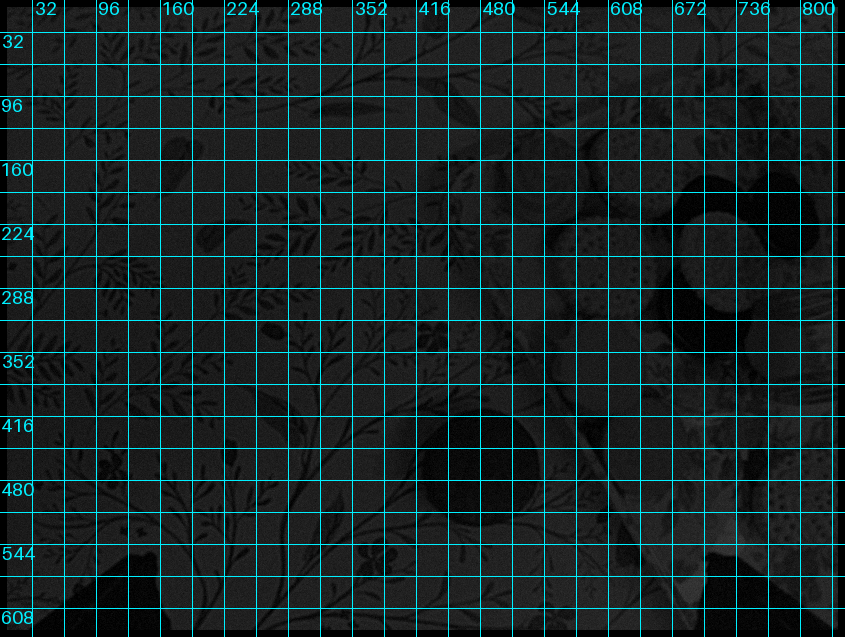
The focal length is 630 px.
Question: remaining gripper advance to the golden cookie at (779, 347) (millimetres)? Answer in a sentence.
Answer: The approach depth from the fingertips to the golden cookie at (779, 347) is about 167 mm.

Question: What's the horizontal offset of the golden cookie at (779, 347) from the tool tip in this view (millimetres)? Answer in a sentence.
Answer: The side offset from the fingertips to the golden cookie at (779, 347) works out to 165 mm to the right.

